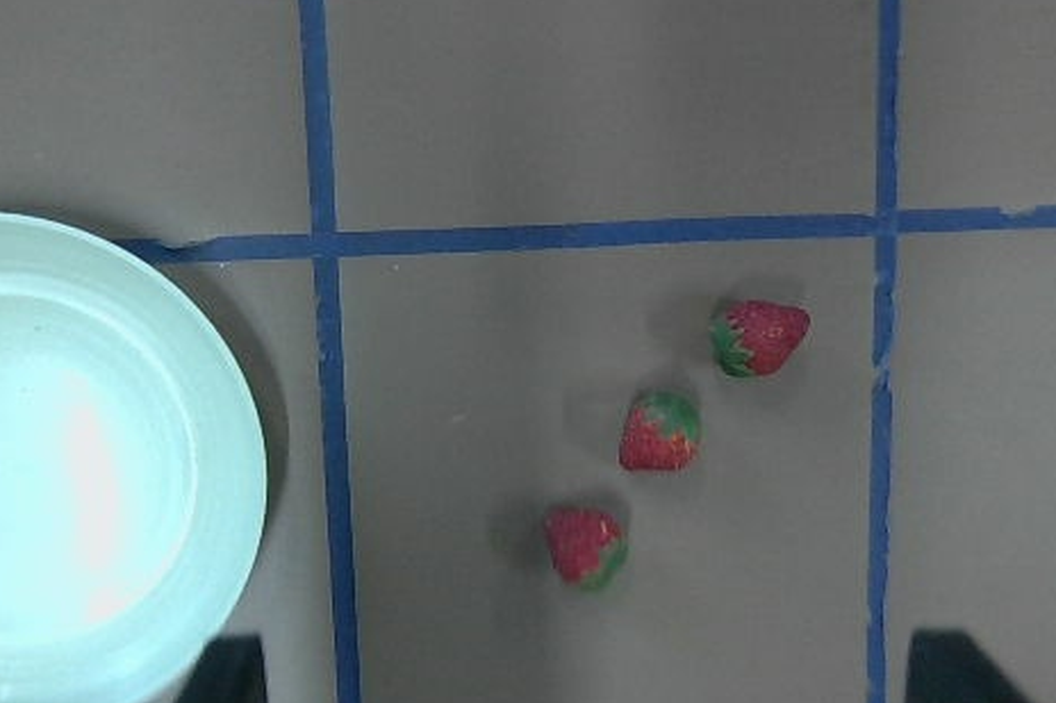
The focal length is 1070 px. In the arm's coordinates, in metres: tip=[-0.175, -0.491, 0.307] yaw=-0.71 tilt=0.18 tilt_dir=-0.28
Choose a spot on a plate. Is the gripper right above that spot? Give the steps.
Plate: at (17, 456)
Where the gripper would land: (438, 405)
Error right in the image ≈ -0.164 m
Error up in the image ≈ -0.013 m
Image right, in the arm's axes = (cos(yaw), sin(yaw)) = (cos(-0.71), sin(-0.71)) = (0.758, -0.652)
Image up, in the arm's axes = (-sin(yaw), cos(yaw)) = (0.652, 0.758)
Move = error right × image right + error up × image up = -0.164 × (0.758, -0.652) + (-0.013) × (0.652, 0.758) = (-0.133, 0.097) m
Goal = tip + move = (-0.175, -0.491) + (-0.133, 0.097) = (-0.308, -0.394) m
Distance to move = √((-0.133)² + 0.097²) = 0.165 m
Lined up (within 0.02 m)? 0.165 ≥ 0.02, so no
